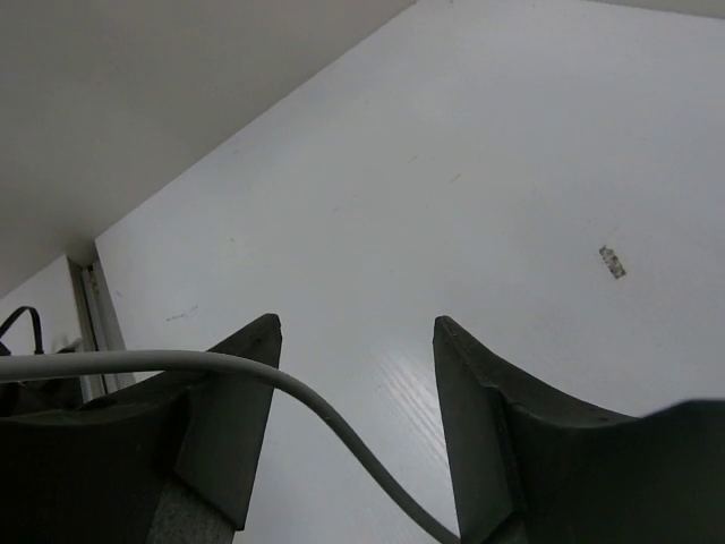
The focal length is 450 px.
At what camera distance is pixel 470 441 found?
9.4 centimetres

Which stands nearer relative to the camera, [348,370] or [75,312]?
[348,370]

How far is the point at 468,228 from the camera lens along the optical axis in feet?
1.34

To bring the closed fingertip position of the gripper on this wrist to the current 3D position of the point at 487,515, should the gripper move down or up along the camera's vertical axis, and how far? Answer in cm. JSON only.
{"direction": "down", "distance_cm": 2.6}

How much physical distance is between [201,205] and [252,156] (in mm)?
98

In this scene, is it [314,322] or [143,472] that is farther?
[314,322]

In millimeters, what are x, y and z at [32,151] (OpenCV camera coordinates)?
(-417, -144, 538)

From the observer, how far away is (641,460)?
40 mm

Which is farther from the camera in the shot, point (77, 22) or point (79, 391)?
point (77, 22)

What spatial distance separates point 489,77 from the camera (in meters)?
0.53

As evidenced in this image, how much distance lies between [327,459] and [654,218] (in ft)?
1.03

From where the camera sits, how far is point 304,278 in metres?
0.44

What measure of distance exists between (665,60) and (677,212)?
205 millimetres

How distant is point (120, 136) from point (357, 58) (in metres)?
0.36

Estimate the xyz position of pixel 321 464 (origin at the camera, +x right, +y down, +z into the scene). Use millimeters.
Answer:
(-38, 144, 327)

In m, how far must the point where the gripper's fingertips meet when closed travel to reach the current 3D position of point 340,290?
0.27

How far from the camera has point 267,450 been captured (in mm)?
349

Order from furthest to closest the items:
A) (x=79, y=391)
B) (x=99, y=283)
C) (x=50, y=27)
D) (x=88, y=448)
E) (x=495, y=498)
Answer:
(x=99, y=283) → (x=50, y=27) → (x=79, y=391) → (x=495, y=498) → (x=88, y=448)

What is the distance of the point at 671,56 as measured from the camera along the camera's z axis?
0.45 m

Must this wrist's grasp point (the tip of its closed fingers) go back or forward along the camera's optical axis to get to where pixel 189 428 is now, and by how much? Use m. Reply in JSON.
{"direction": "back", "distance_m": 0.071}

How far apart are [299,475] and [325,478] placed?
0.071 feet

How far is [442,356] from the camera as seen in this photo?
0.436 ft

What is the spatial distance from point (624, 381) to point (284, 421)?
0.25 metres

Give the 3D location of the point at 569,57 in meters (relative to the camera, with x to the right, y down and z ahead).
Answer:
(0.226, -0.242, 0.505)

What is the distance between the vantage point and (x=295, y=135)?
0.61 m

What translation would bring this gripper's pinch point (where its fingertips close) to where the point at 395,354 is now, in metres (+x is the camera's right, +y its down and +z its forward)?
(0.025, 0.050, 0.209)

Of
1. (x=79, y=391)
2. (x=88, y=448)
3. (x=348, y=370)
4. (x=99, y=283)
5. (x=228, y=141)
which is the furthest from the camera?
(x=228, y=141)
